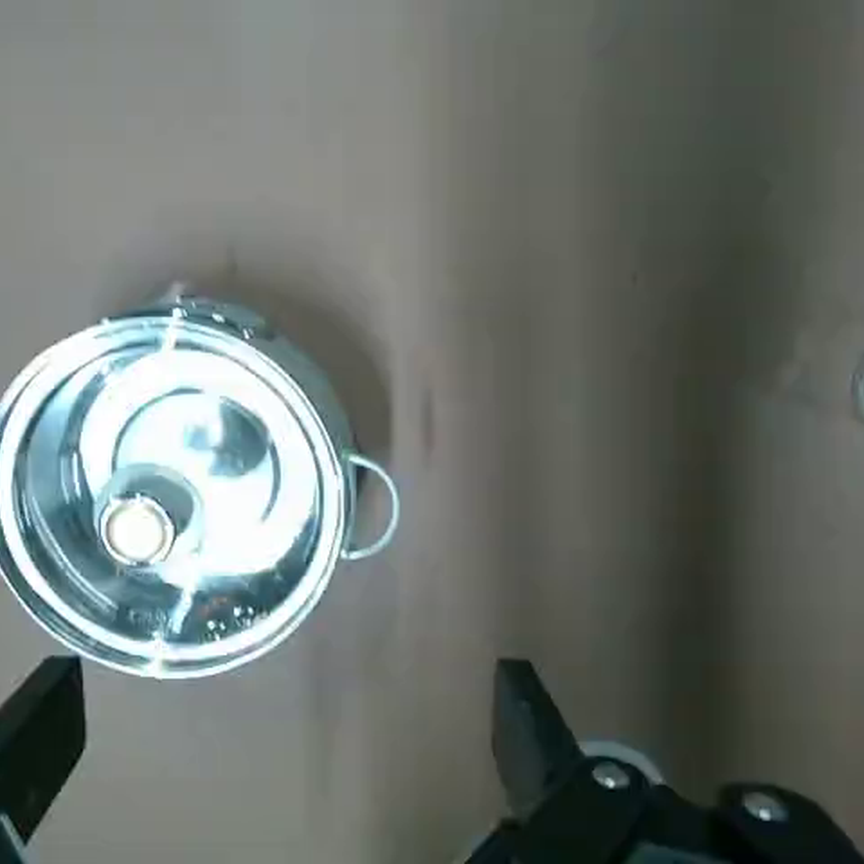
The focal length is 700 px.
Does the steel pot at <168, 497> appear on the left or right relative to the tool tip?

Left

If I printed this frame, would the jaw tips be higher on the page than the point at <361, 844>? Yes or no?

Yes

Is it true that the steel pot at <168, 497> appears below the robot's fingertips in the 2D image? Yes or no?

No

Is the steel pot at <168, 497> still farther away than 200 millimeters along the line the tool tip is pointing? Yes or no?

Yes

